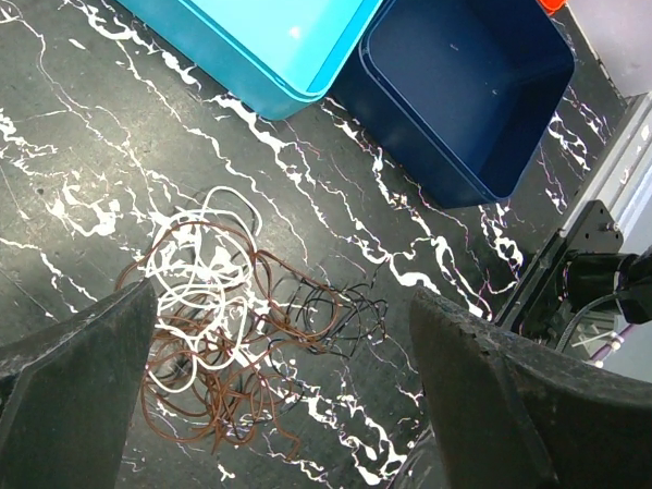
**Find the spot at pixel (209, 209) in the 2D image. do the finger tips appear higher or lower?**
lower

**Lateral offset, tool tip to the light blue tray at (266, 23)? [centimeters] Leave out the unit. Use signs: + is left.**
1.3

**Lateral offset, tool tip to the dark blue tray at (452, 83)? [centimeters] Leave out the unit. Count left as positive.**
-16.0

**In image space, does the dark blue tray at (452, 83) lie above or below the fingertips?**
above

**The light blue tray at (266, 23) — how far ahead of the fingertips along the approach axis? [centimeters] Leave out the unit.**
27.3

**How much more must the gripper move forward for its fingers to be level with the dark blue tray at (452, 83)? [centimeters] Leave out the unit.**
31.0

